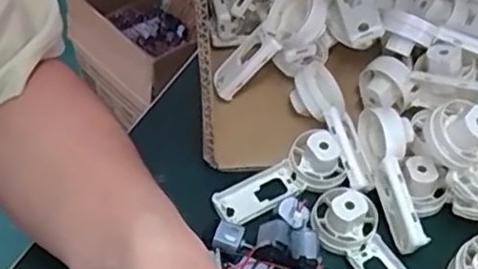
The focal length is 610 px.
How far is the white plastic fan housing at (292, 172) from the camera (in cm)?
38.4
